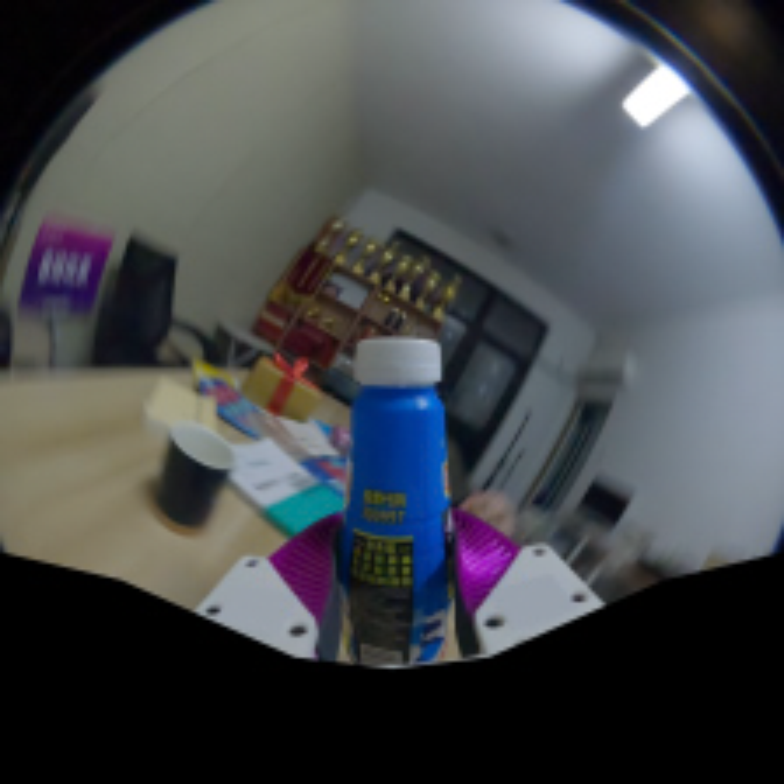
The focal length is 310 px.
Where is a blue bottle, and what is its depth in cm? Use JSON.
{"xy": [393, 572], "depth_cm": 9.4}
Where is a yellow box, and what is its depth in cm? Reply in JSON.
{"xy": [264, 386], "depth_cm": 77.9}
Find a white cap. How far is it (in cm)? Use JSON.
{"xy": [379, 362], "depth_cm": 10.0}
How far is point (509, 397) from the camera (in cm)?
362.5
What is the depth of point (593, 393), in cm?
324.2
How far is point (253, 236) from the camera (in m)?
2.145
